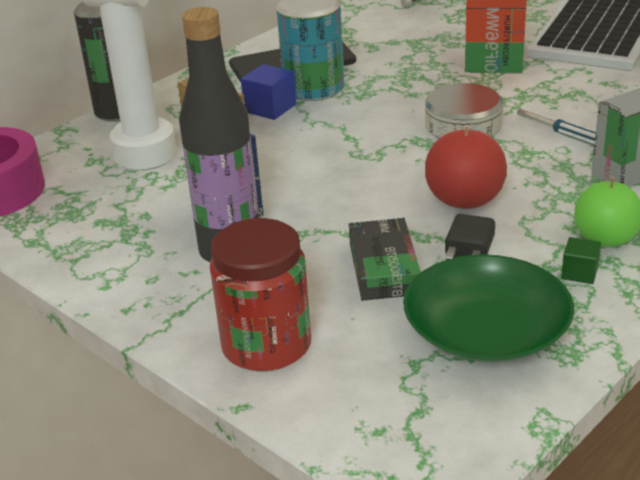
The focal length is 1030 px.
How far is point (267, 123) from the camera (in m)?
1.174
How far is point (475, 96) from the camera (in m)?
1.122
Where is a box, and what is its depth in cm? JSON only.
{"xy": [382, 258], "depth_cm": 89.7}
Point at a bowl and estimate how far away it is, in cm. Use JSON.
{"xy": [488, 307], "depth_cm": 86.4}
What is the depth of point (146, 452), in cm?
162.4
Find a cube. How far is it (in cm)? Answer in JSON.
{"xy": [269, 91], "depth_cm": 116.0}
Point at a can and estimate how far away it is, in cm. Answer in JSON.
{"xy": [312, 46], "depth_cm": 117.1}
